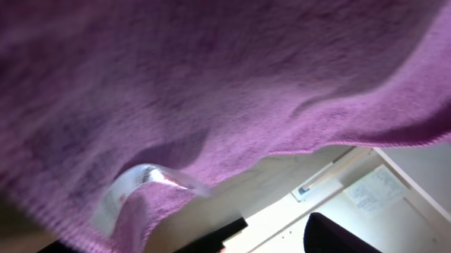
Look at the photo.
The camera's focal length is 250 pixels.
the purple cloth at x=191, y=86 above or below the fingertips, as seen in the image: above
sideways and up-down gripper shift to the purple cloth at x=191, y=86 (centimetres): left 0, up 6
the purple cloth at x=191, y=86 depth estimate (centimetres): 6
